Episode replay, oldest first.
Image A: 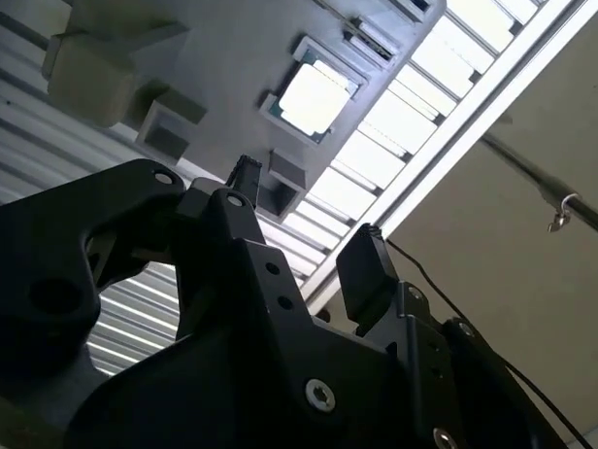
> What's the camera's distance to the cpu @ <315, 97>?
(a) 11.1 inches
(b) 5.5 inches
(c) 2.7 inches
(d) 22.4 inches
(a) 11.1 inches
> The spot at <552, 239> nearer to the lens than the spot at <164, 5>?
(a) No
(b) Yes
(a) No
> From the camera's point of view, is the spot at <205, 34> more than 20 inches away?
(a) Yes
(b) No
(b) No
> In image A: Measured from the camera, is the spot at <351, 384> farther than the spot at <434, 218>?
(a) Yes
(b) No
(b) No
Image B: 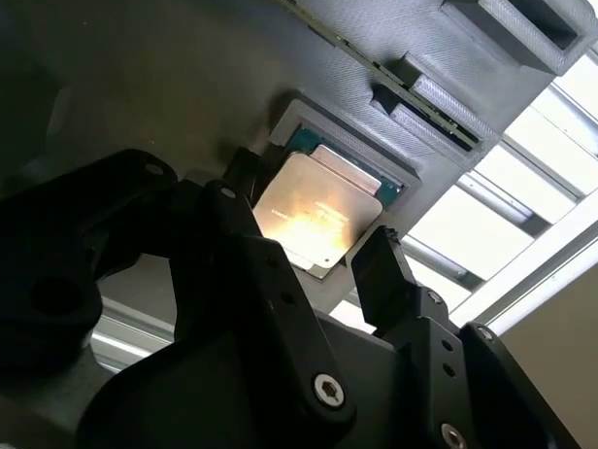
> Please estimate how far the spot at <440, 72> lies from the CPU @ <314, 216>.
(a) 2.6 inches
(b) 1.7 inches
(a) 2.6 inches
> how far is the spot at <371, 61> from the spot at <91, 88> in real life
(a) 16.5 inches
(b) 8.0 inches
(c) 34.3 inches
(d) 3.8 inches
(d) 3.8 inches
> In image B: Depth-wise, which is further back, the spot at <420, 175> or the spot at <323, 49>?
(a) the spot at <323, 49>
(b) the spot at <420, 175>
(b) the spot at <420, 175>
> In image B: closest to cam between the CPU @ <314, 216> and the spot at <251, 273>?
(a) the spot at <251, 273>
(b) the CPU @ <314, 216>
(a) the spot at <251, 273>
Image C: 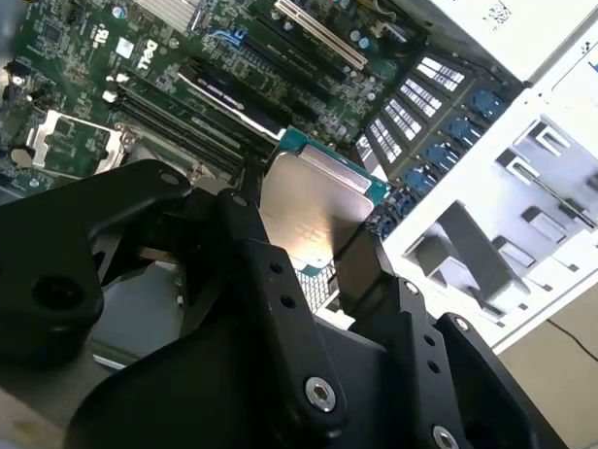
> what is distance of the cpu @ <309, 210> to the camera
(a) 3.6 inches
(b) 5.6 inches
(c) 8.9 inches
(b) 5.6 inches
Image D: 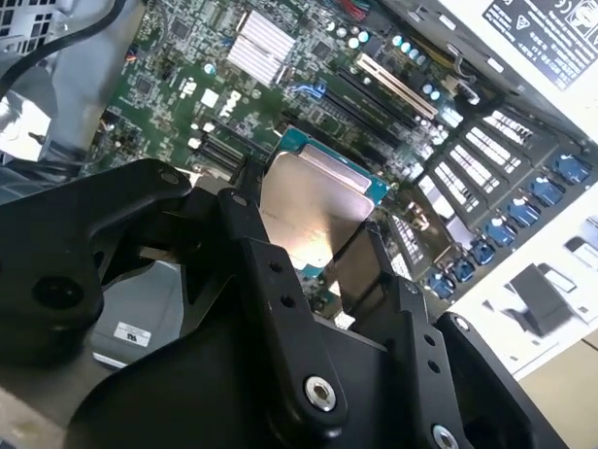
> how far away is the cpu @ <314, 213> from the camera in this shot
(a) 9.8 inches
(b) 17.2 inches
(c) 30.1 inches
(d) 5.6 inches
(d) 5.6 inches
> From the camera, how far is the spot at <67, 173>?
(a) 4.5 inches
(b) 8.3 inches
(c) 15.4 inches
(c) 15.4 inches
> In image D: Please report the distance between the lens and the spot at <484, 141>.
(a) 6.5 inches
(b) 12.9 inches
(b) 12.9 inches
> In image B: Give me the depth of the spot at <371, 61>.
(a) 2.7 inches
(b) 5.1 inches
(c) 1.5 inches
(b) 5.1 inches
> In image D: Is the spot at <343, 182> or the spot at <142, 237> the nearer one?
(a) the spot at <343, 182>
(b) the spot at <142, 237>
(b) the spot at <142, 237>
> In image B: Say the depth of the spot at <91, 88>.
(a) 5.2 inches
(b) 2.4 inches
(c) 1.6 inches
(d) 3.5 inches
(a) 5.2 inches
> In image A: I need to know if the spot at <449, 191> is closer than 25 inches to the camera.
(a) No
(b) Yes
(a) No
